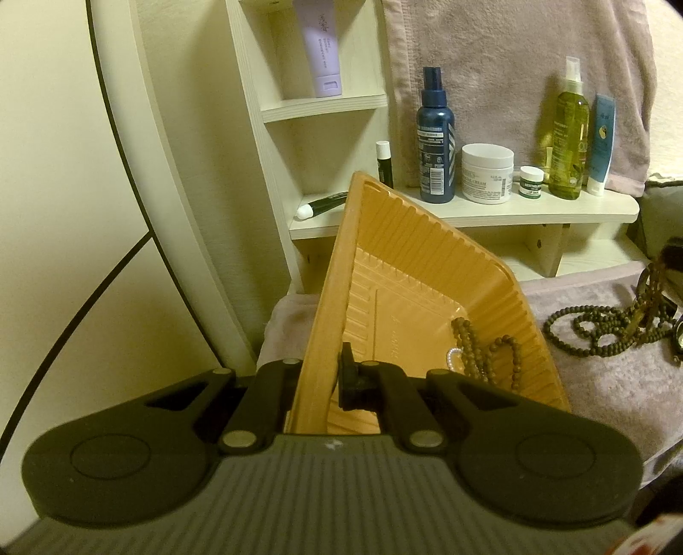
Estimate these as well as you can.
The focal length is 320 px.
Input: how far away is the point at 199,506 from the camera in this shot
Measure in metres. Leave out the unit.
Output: 0.039
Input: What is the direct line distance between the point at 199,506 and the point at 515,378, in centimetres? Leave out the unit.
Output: 27.1
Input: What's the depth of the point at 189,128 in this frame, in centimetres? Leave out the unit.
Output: 36.3
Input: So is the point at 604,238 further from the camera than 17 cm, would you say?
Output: Yes
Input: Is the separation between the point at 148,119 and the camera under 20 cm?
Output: No
